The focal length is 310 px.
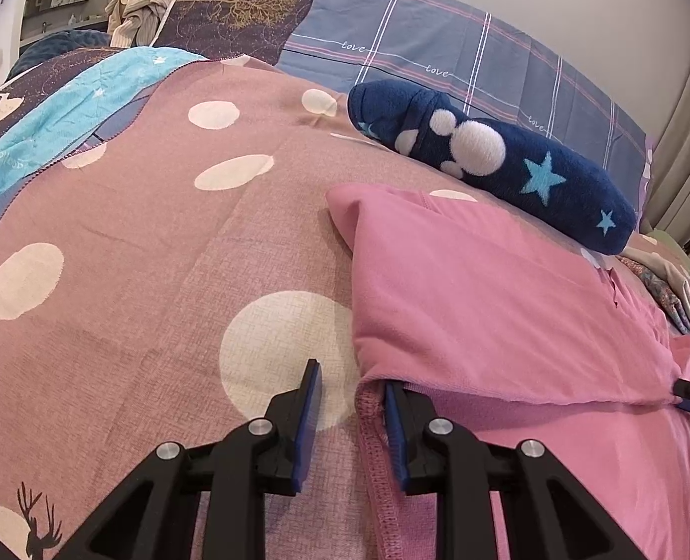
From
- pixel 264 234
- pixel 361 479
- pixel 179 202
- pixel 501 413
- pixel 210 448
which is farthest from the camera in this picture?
pixel 179 202

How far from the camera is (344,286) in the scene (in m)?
0.156

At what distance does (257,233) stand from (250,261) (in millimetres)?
25

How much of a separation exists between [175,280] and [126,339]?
0.135ft

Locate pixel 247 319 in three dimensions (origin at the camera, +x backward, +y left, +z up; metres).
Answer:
(-0.129, 0.043, -0.017)

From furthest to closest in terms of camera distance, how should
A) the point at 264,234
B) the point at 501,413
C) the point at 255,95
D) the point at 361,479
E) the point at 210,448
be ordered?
the point at 255,95 > the point at 264,234 > the point at 501,413 > the point at 361,479 > the point at 210,448

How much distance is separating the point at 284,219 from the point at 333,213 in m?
0.031

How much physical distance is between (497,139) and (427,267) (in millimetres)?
217

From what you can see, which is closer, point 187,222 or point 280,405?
point 280,405

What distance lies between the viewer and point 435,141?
0.304 m

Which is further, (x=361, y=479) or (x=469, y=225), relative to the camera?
(x=469, y=225)

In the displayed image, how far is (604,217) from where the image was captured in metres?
0.247

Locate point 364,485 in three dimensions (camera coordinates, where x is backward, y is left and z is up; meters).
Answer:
(-0.088, -0.007, -0.071)

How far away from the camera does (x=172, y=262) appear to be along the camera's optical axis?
149 millimetres

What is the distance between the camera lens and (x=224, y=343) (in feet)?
0.385

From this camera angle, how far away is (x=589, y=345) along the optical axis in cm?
16.1

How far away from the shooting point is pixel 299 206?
201 millimetres

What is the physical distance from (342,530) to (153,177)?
27.8 centimetres

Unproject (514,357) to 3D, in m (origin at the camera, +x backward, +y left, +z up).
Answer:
(-0.134, -0.085, -0.038)

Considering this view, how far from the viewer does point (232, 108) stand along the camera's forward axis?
36.1 centimetres

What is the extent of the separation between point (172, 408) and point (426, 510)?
0.321 feet

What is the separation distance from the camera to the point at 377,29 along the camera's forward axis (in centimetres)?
68.1

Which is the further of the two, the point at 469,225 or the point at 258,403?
the point at 469,225
